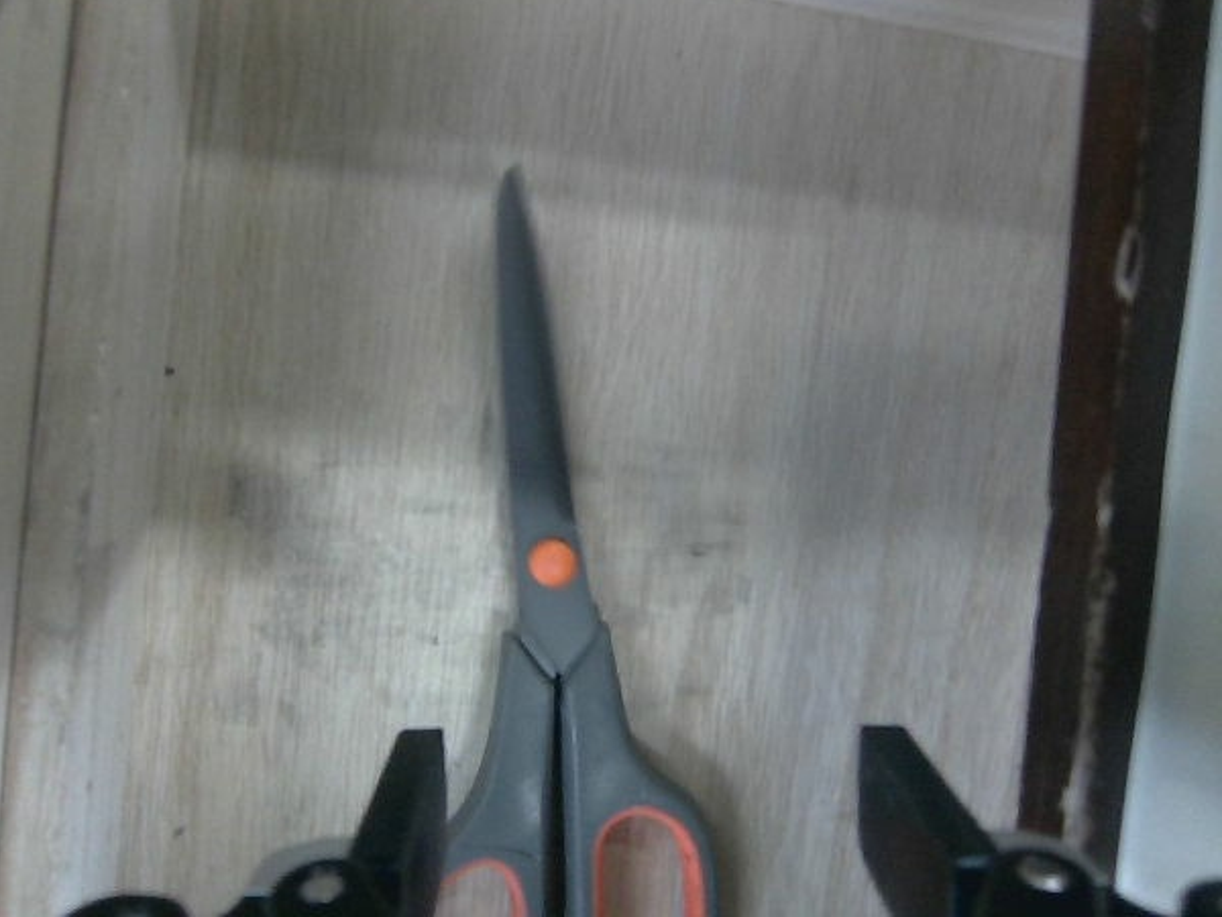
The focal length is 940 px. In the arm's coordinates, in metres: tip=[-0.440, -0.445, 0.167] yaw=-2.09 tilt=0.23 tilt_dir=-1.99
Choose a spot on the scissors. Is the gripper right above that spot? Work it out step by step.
Scissors: at (563, 775)
Spot straight below the gripper: (591, 689)
Error right in the image ≈ -0.006 m
Error up in the image ≈ -0.018 m
Image right, in the arm's axes = (cos(yaw), sin(yaw)) = (cos(-2.09), sin(-2.09)) = (-0.496, -0.868)
Image up, in the arm's axes = (-sin(yaw), cos(yaw)) = (0.868, -0.496)
Move = error right × image right + error up × image up = -0.006 × (-0.496, -0.868) + (-0.018) × (0.868, -0.496) = (-0.013, 0.014) m
Goal = tip + move = (-0.440, -0.445) + (-0.013, 0.014) = (-0.453, -0.431) m
Length of the move = √((-0.013)² + 0.014²) = 0.019 m
Lined up (within 0.02 m)? 0.019 < 0.02, so yes
